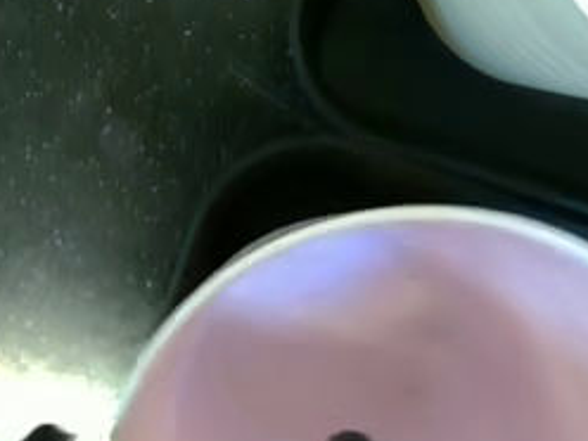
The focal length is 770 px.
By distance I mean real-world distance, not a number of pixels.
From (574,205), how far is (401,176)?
3.9cm

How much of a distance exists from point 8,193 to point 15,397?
0.158 feet

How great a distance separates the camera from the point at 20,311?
0.17 m

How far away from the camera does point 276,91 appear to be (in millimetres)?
177

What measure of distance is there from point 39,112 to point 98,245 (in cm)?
3.3

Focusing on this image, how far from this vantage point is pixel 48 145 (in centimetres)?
16.8

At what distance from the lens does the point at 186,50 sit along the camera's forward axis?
17.3 cm

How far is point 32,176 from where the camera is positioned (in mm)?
167

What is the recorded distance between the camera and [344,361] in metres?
0.15

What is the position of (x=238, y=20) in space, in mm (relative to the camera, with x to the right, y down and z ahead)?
(-13, -45, 175)

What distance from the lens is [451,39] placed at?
0.17 m

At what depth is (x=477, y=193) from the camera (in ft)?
0.57

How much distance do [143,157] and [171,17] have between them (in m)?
0.03

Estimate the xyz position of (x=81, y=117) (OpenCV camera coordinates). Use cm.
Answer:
(-4.8, -2.3, 16.9)

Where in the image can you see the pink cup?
[461, 439]
